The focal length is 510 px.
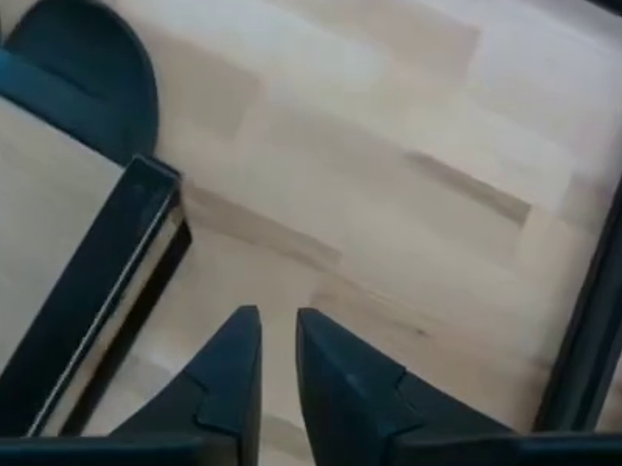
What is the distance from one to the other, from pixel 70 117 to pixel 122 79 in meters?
0.04

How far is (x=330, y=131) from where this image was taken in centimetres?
30.6

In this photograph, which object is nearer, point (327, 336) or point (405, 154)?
point (327, 336)

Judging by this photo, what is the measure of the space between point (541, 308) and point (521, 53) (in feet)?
0.52

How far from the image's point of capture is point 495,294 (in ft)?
1.05

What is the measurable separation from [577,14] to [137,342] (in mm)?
343

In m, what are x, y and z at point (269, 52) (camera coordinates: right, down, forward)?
(-0.025, -0.108, 0.302)

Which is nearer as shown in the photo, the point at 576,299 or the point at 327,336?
the point at 327,336

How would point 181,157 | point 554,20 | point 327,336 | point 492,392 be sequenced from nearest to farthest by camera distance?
point 327,336 < point 181,157 < point 492,392 < point 554,20

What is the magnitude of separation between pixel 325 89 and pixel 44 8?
163 millimetres

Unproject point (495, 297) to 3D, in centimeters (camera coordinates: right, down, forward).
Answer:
(10.9, 3.9, 31.9)

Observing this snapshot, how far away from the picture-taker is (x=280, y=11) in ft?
1.00

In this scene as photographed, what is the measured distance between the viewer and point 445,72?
0.33 meters

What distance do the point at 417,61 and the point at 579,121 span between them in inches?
4.36

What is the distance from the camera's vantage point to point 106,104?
0.787 ft

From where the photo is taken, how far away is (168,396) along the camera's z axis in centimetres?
6.4

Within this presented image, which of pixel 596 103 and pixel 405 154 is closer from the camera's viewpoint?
pixel 405 154

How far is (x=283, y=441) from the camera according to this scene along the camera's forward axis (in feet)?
0.92

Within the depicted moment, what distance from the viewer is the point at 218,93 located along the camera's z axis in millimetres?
293

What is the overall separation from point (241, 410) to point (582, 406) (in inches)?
11.74

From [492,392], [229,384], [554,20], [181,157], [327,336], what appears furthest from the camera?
[554,20]

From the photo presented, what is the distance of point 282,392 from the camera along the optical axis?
28.4cm

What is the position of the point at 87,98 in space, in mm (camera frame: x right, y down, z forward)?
(-108, -65, 233)
